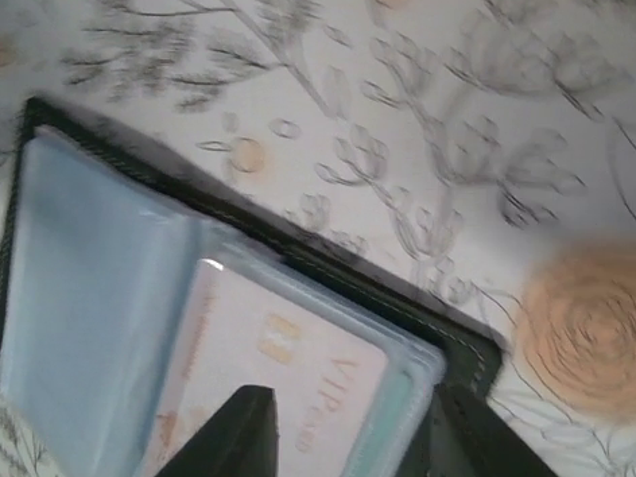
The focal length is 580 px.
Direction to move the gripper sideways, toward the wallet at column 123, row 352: left.
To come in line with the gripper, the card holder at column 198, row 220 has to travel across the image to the right.
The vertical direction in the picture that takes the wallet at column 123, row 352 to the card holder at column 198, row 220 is up.
